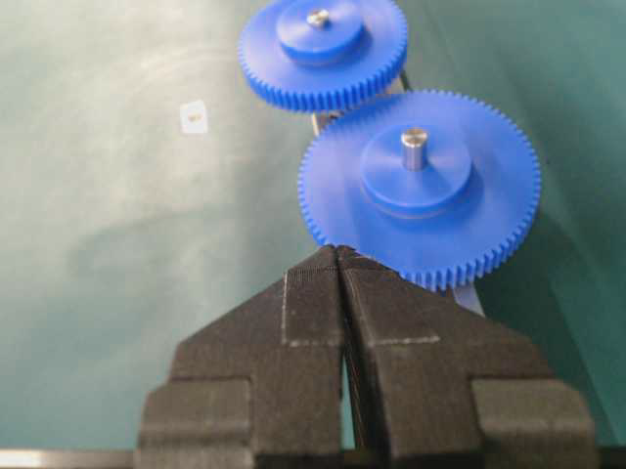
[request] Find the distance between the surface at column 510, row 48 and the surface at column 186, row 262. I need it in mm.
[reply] approx. 256 millimetres
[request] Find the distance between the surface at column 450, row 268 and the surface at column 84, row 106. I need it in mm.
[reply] approx. 306 millimetres
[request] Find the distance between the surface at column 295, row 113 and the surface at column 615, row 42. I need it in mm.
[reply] approx. 214 millimetres
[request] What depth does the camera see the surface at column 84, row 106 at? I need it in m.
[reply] approx. 0.462 metres
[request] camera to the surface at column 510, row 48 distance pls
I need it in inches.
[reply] approx. 16.8 inches
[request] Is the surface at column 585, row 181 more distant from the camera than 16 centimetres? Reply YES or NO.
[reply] YES
